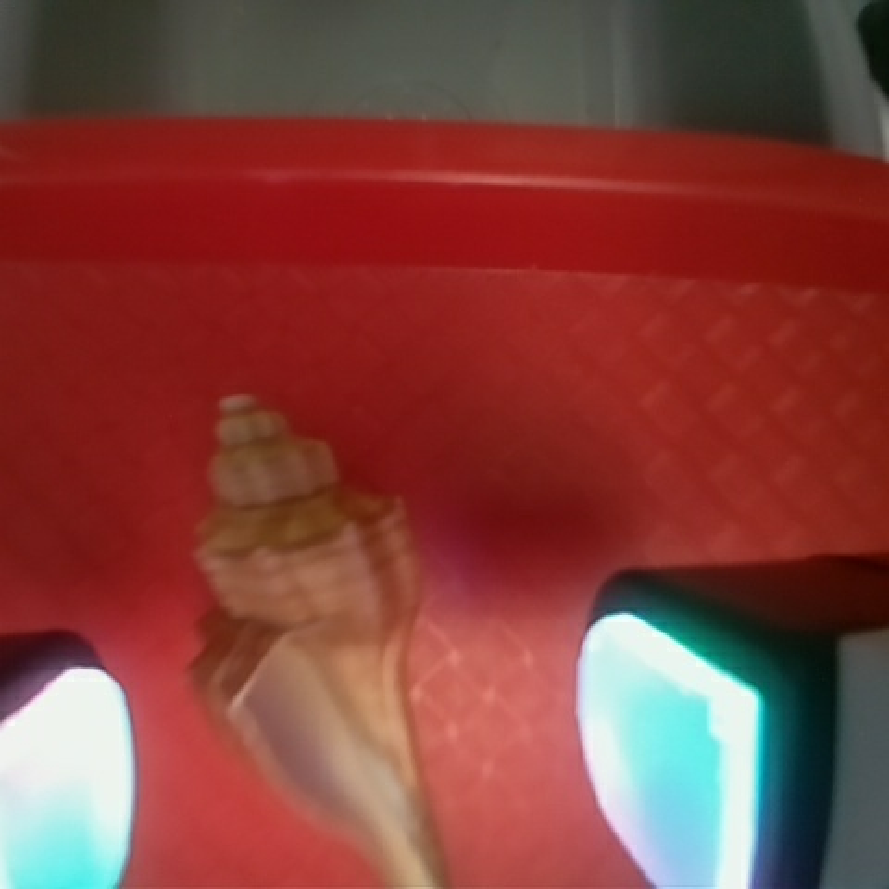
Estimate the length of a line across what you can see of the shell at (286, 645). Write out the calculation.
True span: about 2.6 cm
Edge pixels: (199, 654), (411, 634)
Span in the image = sqrt((411 - 199)^2 + (654 - 634)^2) = 213 px
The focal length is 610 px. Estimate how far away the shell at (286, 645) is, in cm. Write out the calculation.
Depth = focal length * true span / span in the image = 610 * 2.6 / 213 = 7.4 cm
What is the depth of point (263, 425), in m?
0.074
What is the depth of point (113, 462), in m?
0.099
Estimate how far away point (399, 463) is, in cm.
9.8
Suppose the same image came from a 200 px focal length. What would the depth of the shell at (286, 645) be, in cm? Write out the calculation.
Depth = focal length * true span / span in the image = 200 * 2.6 / 213 = 2.4 cm
